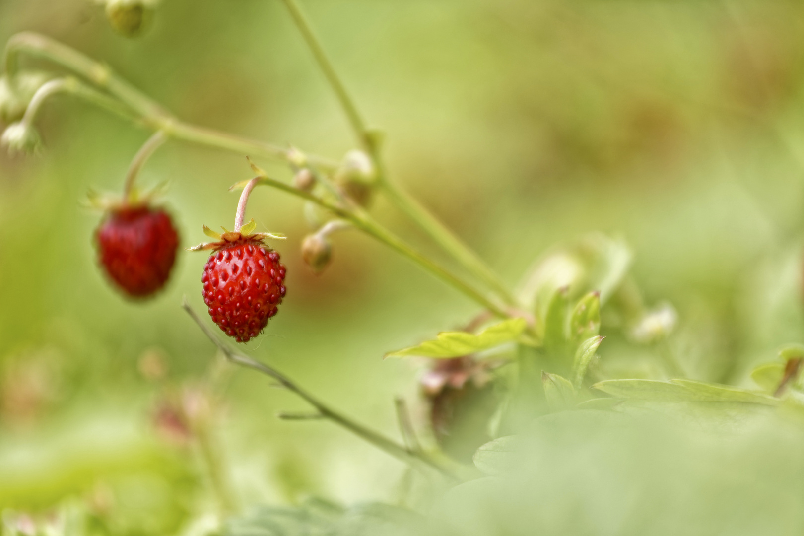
the wild strawberry at (241,277) physical width:
11mm
the curved green stem at (381,176)/the wild strawberry at (241,277) farther from lens:
the curved green stem
physical length of the wild strawberry at (241,277):
22mm
est. distance the thin plant stem at (207,134) to the green stalk at (321,406):
47mm
dist the strawberry calyx at (234,237) to the curved green stem at (381,176):
33mm
the green stalk at (321,406) max extent:
46mm
